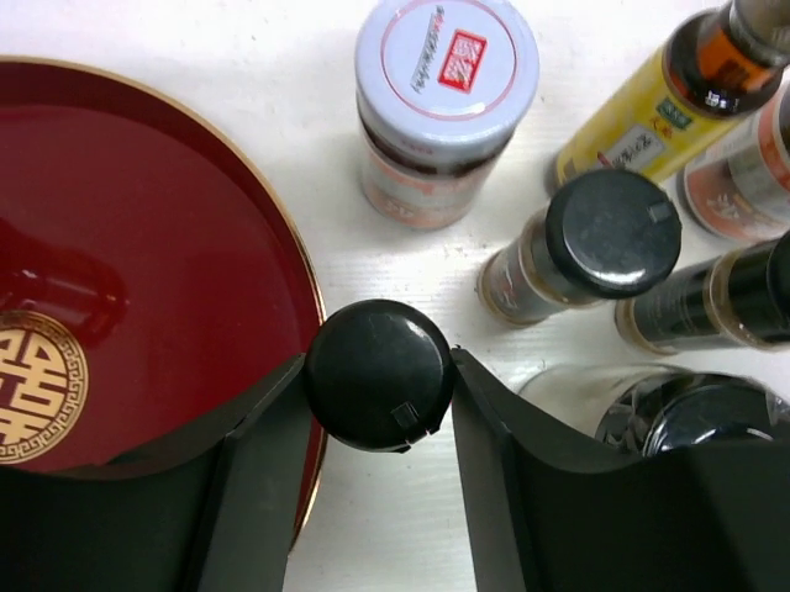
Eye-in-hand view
**Give me the width of the dark black-capped bottle at 379,374, please. In cm, please.**
Roughly 4.1 cm.

**Which has more distance from the camera: the pale-lidded jar or the round red tray?**
The round red tray.

**The slim yellow bottle at 642,123 or the dark black-capped bottle at 379,374, farther from camera?**
The slim yellow bottle.

